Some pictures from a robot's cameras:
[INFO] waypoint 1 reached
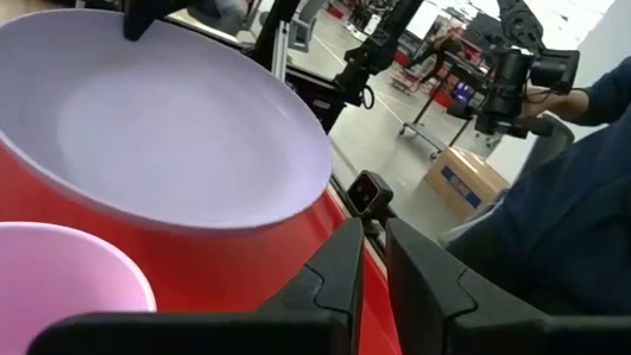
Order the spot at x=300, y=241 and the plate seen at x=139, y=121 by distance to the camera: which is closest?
plate seen at x=139, y=121
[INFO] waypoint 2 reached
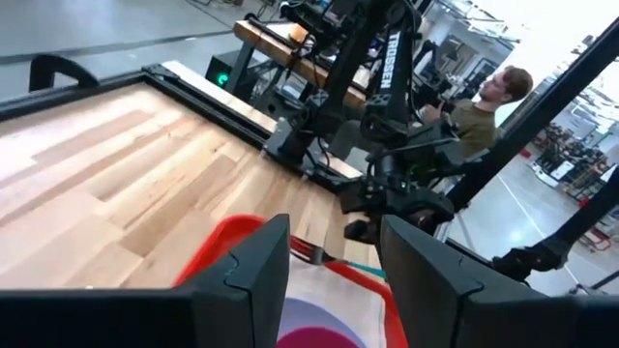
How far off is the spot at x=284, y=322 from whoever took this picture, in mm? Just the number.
389
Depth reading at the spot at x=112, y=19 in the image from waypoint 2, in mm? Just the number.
3051
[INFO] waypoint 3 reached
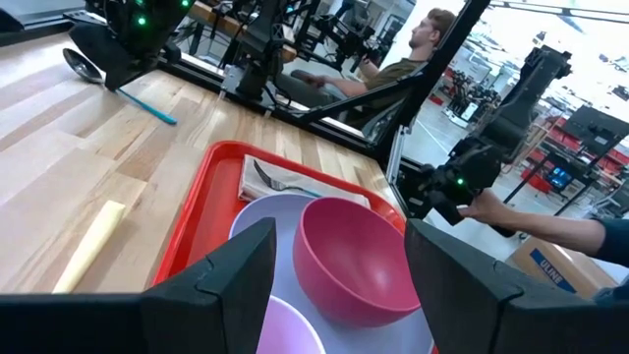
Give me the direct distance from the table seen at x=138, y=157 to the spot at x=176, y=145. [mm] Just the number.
72
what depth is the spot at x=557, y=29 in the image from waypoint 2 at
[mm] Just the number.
4030
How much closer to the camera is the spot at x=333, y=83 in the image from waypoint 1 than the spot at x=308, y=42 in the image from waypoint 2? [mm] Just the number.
961
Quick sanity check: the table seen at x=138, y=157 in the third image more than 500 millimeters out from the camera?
no
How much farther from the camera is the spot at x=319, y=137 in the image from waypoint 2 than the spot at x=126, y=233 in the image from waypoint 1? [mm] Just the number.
400
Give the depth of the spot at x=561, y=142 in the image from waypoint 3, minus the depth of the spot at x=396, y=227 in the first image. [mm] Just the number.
3551
